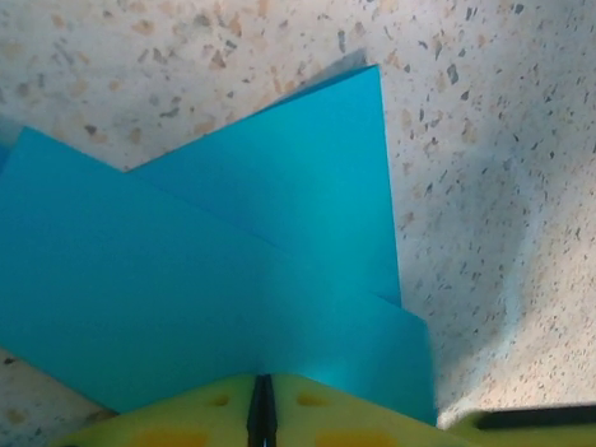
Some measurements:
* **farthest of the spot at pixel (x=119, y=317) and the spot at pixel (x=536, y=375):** spot at pixel (x=536, y=375)
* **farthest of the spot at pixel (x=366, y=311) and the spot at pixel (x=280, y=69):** spot at pixel (x=366, y=311)
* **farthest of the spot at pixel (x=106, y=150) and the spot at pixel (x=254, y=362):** spot at pixel (x=254, y=362)
